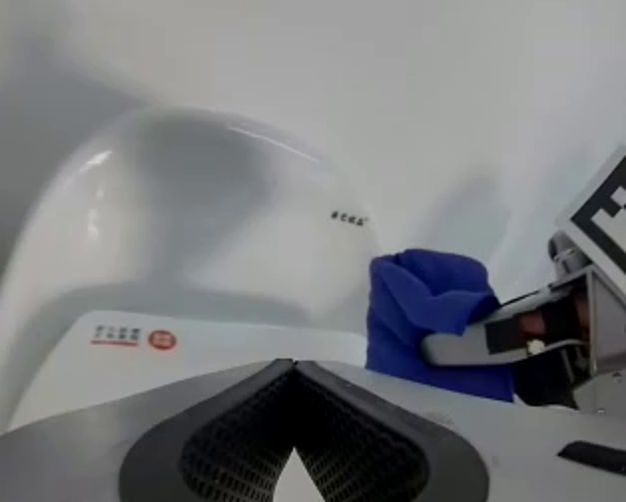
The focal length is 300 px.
what depth is the surface at (146, 138) at
Answer:
8.9 inches
How much distance separates the camera from the surface at (411, 297)?
Answer:
8.4 inches
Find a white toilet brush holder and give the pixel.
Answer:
Not in frame
